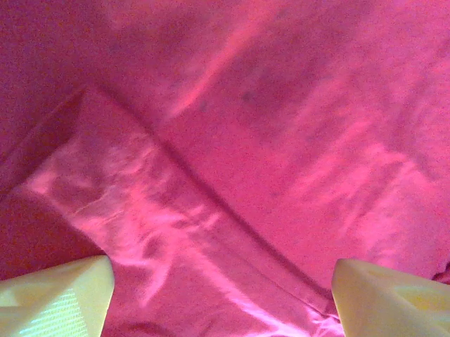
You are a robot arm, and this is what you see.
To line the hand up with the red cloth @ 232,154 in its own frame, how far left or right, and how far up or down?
Right by 0.003 m, up by 0.033 m.
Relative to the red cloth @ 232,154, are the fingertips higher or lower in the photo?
Lower.
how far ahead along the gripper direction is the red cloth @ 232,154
0.024 m.
